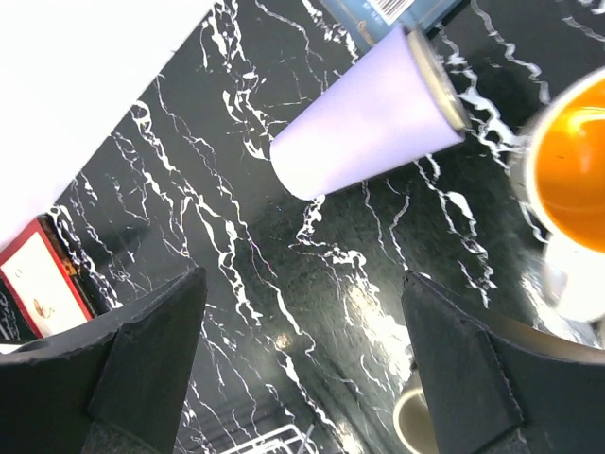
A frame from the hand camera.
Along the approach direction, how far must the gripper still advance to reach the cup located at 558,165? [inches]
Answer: 4.7
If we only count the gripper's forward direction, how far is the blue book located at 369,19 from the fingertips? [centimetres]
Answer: 22.3
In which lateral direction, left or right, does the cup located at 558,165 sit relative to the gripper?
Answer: right
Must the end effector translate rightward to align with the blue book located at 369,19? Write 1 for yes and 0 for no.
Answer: 1
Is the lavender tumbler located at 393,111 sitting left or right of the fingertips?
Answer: right
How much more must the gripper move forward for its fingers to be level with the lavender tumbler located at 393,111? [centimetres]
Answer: 12.2
